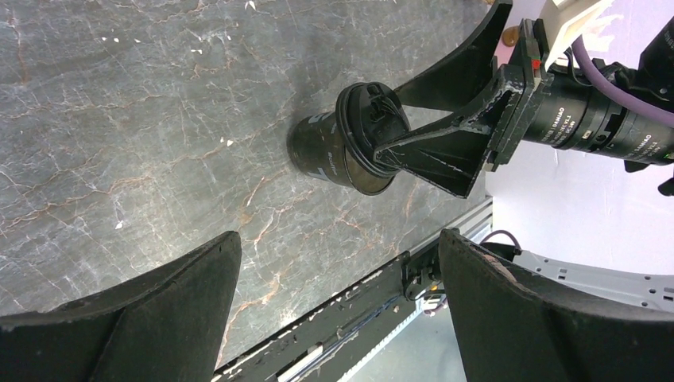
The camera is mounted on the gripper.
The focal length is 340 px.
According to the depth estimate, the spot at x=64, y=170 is 22.6 cm from the camera.
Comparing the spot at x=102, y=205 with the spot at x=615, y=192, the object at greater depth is the spot at x=615, y=192.
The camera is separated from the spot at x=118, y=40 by 24.0 cm.
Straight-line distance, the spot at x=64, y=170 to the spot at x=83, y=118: 3.7 cm.
